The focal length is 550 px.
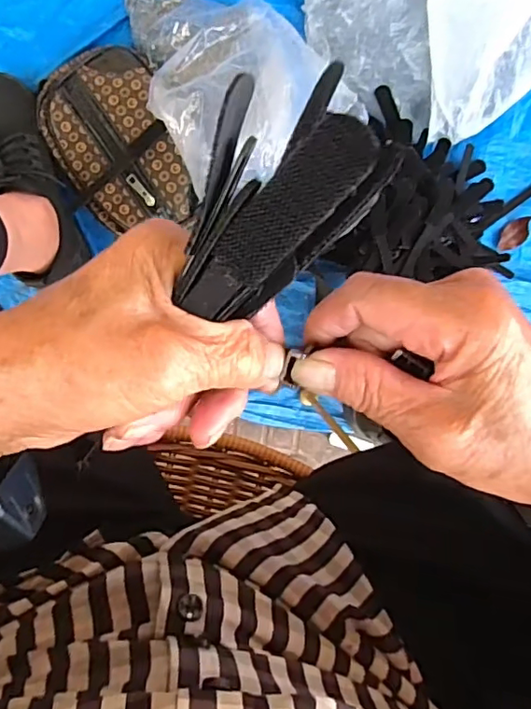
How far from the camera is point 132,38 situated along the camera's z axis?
572 mm

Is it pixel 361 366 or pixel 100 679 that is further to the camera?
pixel 100 679

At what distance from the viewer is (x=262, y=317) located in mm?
210

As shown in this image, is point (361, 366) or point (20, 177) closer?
point (361, 366)

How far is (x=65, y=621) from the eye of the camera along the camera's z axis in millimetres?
273

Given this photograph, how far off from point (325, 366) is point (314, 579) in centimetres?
15.6

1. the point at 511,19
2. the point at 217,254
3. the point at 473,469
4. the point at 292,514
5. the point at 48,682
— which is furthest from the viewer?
the point at 511,19

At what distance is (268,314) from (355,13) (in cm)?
49.9

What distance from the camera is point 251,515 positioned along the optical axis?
34.3 centimetres

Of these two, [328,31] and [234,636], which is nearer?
[234,636]

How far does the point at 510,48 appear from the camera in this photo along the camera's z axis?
53.4 cm

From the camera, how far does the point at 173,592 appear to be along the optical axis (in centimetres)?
26.4

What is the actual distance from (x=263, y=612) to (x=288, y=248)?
197 mm

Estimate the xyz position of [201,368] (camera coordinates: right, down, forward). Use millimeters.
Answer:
(-21, 3, 174)

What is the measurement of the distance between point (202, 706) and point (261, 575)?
4.56 inches

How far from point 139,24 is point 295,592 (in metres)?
0.573

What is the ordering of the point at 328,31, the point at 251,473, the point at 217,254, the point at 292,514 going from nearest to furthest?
the point at 217,254 < the point at 292,514 < the point at 251,473 < the point at 328,31

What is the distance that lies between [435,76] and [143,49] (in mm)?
320

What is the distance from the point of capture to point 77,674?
24.6 centimetres

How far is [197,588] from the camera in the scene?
0.894 feet

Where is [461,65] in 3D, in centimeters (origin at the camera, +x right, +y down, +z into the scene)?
(19.8, -29.5, 54.0)

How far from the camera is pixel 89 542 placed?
1.001ft

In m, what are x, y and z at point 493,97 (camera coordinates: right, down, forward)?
(0.244, -0.280, 0.580)
